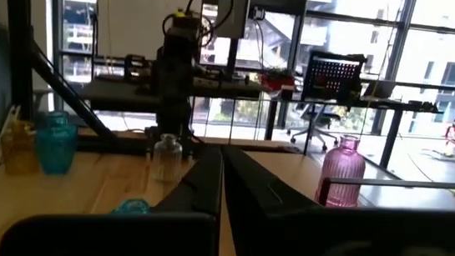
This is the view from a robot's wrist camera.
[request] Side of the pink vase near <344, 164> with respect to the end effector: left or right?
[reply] right
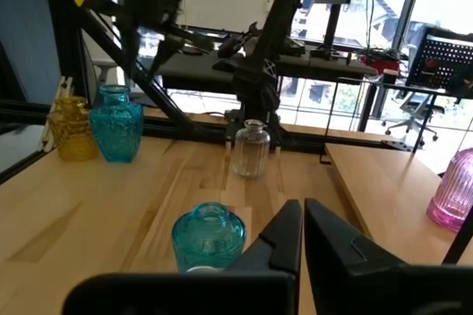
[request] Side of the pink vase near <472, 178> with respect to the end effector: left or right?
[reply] right
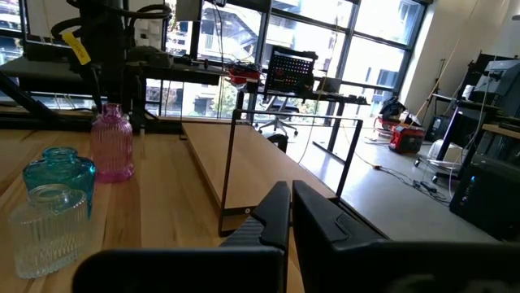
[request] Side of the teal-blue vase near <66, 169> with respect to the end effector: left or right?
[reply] left
